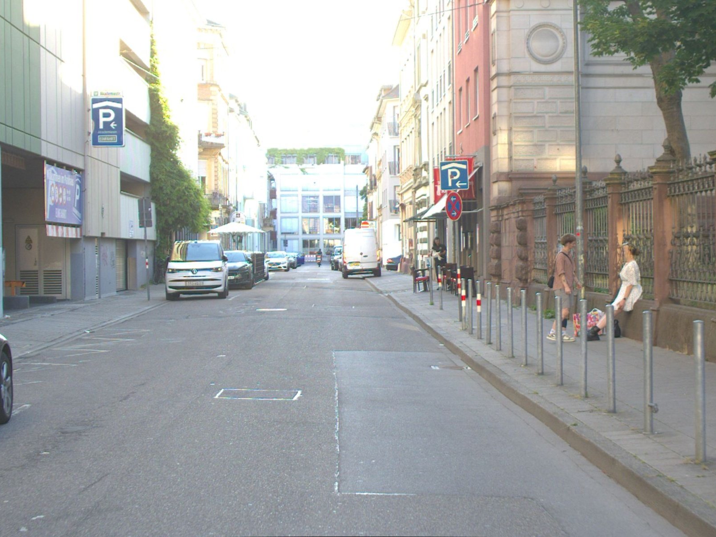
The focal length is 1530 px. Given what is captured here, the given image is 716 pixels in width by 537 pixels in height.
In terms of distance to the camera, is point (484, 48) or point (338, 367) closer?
point (338, 367)

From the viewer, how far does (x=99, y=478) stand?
10490mm

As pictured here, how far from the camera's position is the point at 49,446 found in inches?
486

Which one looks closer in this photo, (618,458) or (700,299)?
(618,458)

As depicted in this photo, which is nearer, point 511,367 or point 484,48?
point 511,367

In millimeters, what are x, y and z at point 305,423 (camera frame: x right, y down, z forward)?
(-467, 1386, 13788)

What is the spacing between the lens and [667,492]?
9541 millimetres

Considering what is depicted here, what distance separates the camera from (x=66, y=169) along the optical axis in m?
41.3

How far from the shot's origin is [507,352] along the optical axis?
72.7 ft

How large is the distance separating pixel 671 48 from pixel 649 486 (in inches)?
496

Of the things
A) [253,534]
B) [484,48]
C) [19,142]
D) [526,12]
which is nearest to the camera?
[253,534]

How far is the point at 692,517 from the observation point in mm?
8759

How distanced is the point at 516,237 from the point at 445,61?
83.4 feet

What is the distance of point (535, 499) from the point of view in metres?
9.81

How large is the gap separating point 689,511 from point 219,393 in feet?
28.0

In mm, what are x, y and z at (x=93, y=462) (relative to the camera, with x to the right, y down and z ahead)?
(-1949, 1415, 11283)

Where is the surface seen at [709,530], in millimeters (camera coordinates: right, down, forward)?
(1889, 1398, 8261)

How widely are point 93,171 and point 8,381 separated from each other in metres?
33.4

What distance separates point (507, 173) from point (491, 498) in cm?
3231

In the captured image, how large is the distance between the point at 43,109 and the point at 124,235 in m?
14.6

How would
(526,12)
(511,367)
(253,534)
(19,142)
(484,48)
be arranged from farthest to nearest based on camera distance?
(484,48) → (526,12) → (19,142) → (511,367) → (253,534)

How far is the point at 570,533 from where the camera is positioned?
28.4 ft

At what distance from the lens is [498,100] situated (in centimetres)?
4217
